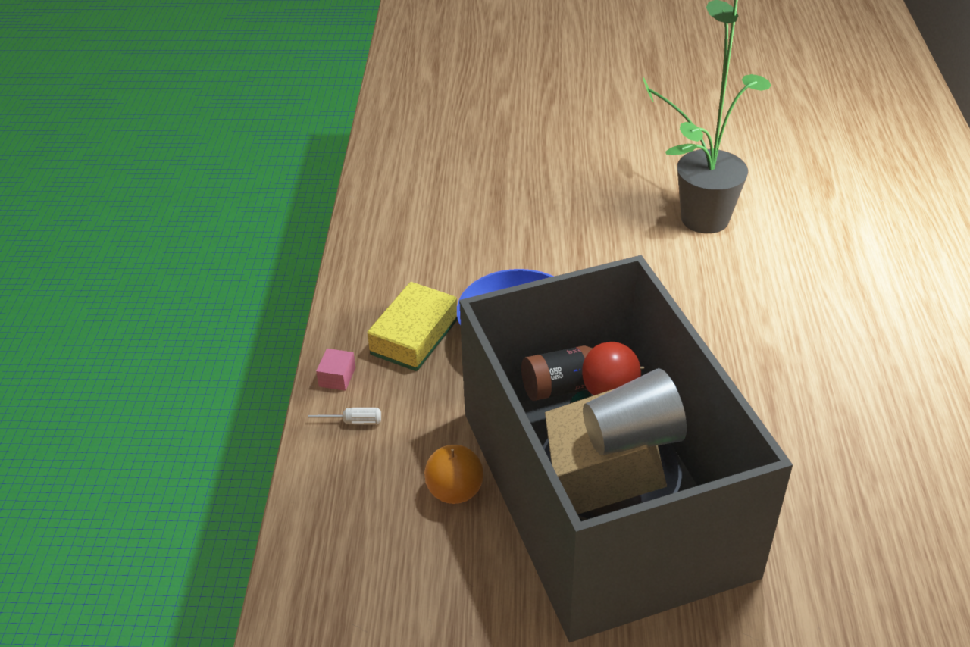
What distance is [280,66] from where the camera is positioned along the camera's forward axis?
298.0 cm

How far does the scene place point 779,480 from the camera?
0.941 metres

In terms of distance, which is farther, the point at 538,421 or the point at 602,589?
the point at 538,421

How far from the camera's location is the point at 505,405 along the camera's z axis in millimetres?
1016

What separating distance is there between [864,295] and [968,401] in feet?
0.626

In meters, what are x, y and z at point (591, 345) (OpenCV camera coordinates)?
(0.116, 0.024, 1.195)

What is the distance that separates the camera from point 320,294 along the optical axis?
1.361 meters

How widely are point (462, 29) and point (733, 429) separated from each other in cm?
106.1

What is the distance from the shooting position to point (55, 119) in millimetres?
2808

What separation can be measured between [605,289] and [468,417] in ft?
0.670

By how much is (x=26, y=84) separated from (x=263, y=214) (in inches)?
36.90

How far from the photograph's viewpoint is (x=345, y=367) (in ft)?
4.038

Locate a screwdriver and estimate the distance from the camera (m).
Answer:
(357, 416), 1.188 m

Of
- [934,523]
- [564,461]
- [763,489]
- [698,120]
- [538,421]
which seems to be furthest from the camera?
[698,120]

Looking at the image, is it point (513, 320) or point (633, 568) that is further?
point (513, 320)

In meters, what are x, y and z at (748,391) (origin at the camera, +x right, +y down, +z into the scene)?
(0.295, 0.076, 1.226)

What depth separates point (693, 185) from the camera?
1.377m

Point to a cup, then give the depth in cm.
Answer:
(636, 415), 97.9 cm

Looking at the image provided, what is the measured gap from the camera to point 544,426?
3.904 feet
